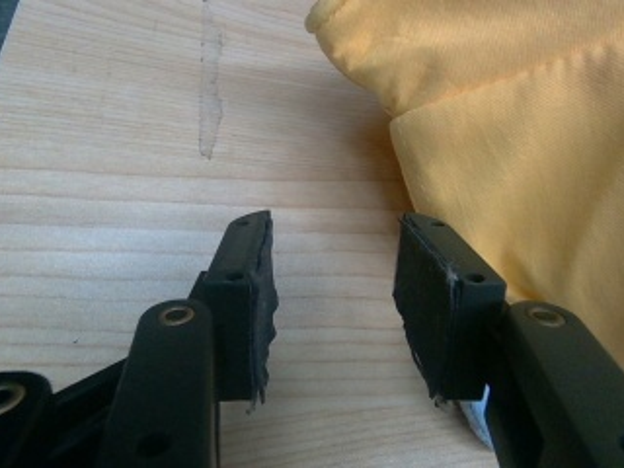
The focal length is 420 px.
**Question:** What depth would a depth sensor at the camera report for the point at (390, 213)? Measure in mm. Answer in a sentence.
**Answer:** The estimated depth of the point at (390, 213) from the camera is 167 mm.

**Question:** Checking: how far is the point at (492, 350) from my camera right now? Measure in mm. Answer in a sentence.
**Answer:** From the look of it, the point at (492, 350) is 77 mm from the camera.

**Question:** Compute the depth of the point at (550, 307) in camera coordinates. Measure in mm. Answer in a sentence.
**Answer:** The point at (550, 307) has a depth from the camera of 74 mm.

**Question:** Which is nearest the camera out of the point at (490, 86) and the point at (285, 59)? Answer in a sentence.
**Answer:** From the camera's viewpoint, the closer of the point at (490, 86) and the point at (285, 59) is the point at (490, 86).

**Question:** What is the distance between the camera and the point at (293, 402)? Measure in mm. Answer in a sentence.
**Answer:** In this image, the depth of the point at (293, 402) is roughly 126 mm.

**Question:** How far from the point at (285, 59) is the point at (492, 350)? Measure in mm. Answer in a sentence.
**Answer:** The point at (492, 350) and the point at (285, 59) sit about 161 mm from each other.

